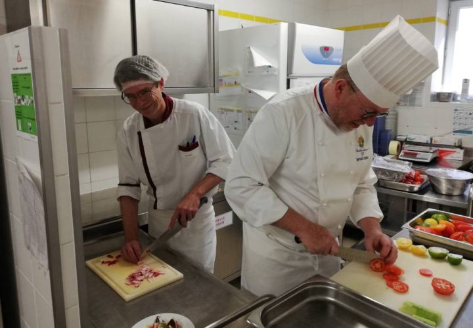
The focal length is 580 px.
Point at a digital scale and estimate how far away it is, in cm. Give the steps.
Position in the image: (418, 153)
Edges: (399, 153), (437, 153)
Apparent size = 437 - 399 = 38 px
True size ≈ 26.3 cm
Depth = focal length * true size / apparent size = 580 * 26.3 / 38 = 401.4 cm
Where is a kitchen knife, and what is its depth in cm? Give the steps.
Position in the image: (351, 254)
Edges: (294, 239), (377, 258)
Apparent size = sqrt((377 - 294)^2 + (258 - 239)^2) = 85 px
True size ≈ 30.4 cm
Depth = focal length * true size / apparent size = 580 * 30.4 / 85 = 207.4 cm
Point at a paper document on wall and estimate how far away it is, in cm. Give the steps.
Position in the image: (33, 212)
Edges: (19, 159), (44, 266)
Apparent size = sqrt((44 - 19)^2 + (266 - 159)^2) = 110 px
True size ≈ 30.9 cm
Depth = focal length * true size / apparent size = 580 * 30.9 / 110 = 162.9 cm
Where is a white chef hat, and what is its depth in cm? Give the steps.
Position in the image: (393, 63)
Edges: (360, 90), (425, 37)
Apparent size = sqrt((425 - 360)^2 + (90 - 37)^2) = 84 px
True size ≈ 27.5 cm
Depth = focal length * true size / apparent size = 580 * 27.5 / 84 = 189.9 cm
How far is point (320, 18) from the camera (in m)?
4.606
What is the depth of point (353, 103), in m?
1.919
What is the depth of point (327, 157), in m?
2.044
